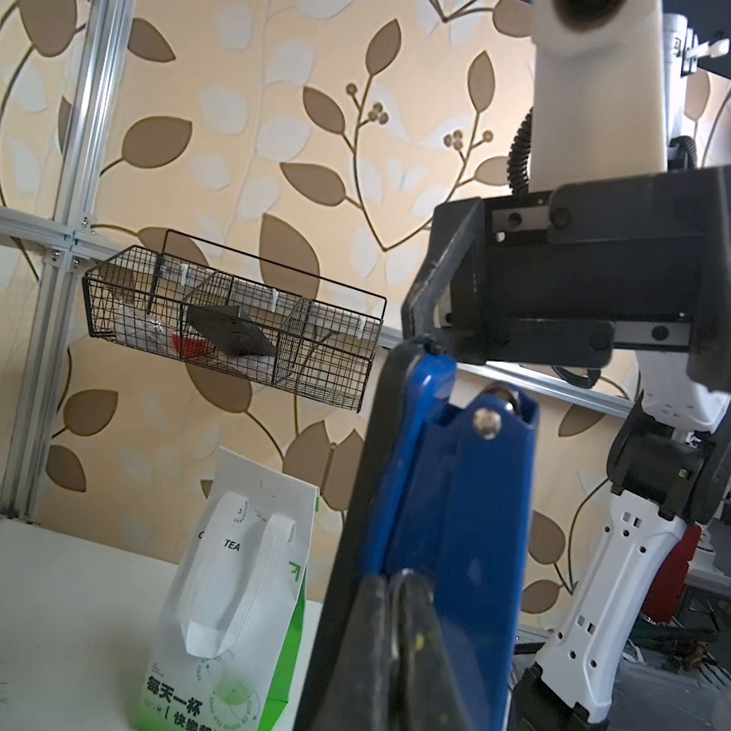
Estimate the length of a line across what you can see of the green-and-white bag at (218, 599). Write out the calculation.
Real size ≈ 11.9 cm
Edges: (170, 585), (290, 622)
Apparent size = √((290 - 170)² + (622 - 585)²) = 126 px
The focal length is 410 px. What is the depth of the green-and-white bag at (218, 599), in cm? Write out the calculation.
Distance = focal length × real size / apparent size = 410 × 11.9 / 126 = 38.7 cm
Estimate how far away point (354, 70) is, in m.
0.639
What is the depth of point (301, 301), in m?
0.643
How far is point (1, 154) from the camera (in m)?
0.516
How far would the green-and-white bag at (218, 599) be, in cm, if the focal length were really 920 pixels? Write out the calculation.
Distance = focal length × real size / apparent size = 920 × 11.9 / 126 = 86.9 cm
